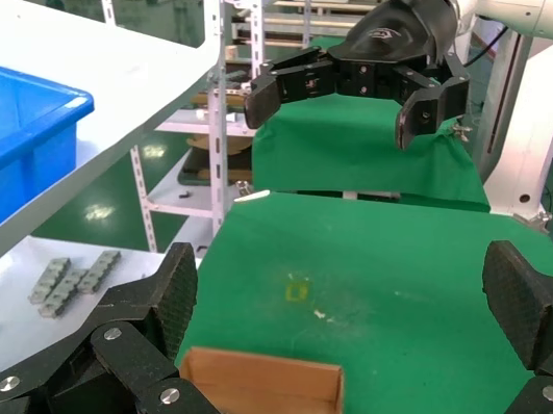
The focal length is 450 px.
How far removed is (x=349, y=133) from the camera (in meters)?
1.365

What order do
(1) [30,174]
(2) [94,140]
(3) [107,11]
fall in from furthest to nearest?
(3) [107,11] > (2) [94,140] > (1) [30,174]

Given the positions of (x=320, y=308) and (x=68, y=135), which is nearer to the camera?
(x=68, y=135)

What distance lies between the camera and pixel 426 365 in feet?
1.841

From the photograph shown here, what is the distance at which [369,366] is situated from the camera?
560 mm

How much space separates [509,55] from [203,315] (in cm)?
159.6

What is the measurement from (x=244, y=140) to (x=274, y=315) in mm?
1196

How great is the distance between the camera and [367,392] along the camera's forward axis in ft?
1.728

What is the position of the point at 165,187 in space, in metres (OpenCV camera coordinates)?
(-0.437, -0.074, 1.835)

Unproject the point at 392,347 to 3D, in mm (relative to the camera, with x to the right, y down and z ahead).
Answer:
(154, 188, 586)

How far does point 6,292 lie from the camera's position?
828 mm

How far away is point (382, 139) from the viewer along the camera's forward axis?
1348mm

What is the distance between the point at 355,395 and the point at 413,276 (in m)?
0.252

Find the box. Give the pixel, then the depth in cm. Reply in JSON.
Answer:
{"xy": [266, 387], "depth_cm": 52.7}

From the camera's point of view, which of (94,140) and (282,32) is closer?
(94,140)

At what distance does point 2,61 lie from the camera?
61.2 cm

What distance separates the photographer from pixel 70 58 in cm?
65.4

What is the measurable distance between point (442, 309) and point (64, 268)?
678mm
